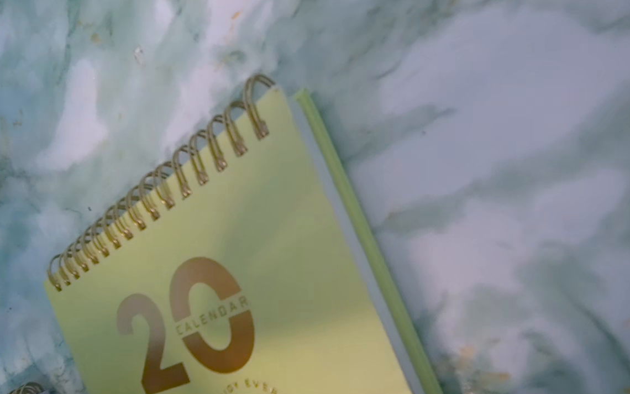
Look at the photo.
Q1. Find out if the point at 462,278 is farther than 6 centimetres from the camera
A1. Yes

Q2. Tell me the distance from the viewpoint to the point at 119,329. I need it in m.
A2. Approx. 0.146 metres

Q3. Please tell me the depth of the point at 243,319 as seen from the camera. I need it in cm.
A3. Approx. 11.4 centimetres

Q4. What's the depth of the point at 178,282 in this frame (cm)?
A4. Approx. 12.6 centimetres

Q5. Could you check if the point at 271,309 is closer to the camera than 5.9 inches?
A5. Yes

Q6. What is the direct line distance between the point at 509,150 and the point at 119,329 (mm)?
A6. Approx. 150 millimetres

